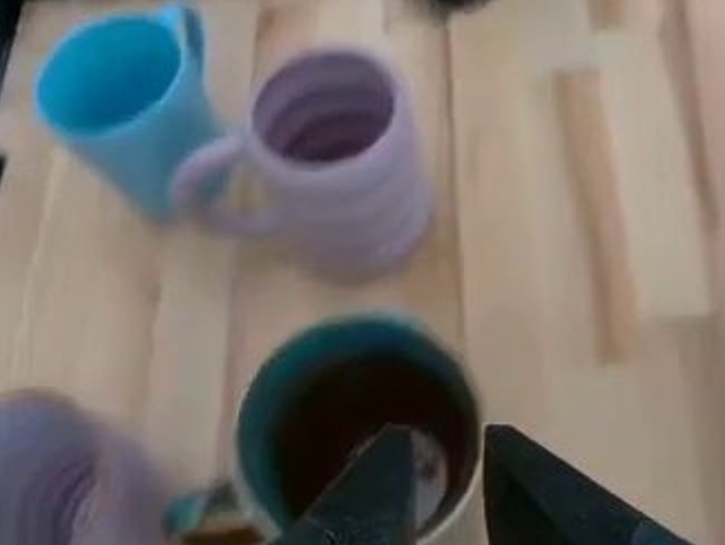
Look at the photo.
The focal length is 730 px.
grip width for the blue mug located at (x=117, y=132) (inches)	3.3
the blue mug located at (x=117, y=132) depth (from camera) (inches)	14.9
